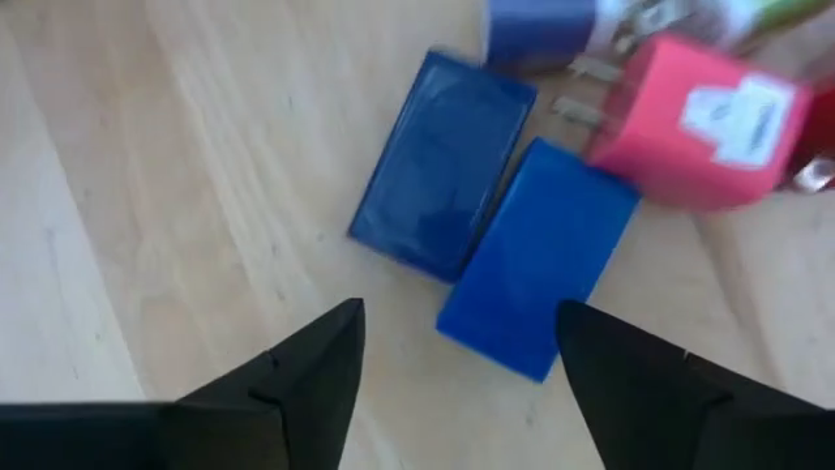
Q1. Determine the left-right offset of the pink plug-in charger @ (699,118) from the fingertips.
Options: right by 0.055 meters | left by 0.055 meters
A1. right by 0.055 meters

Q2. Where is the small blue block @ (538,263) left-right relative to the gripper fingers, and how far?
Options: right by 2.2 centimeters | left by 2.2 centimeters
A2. right by 2.2 centimeters

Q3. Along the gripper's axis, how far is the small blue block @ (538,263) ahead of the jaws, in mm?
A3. 10 millimeters

